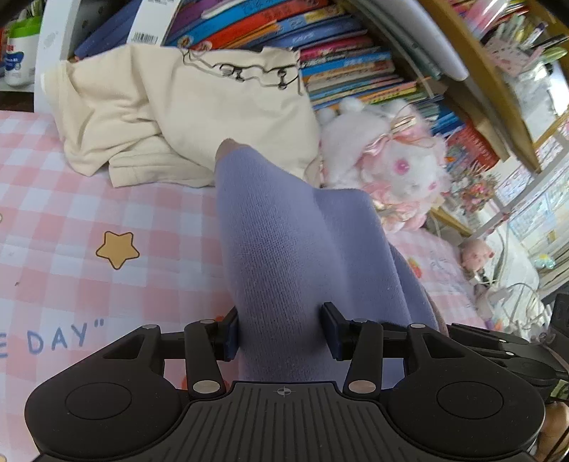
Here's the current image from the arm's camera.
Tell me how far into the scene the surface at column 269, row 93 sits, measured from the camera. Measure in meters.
0.273 meters

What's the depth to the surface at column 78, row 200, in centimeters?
17.3 centimeters

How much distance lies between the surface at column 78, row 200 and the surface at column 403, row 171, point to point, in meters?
0.338 meters

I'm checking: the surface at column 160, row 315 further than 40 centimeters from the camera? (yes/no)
no

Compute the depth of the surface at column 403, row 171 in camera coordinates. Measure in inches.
11.2 inches

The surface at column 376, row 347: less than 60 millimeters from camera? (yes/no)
no

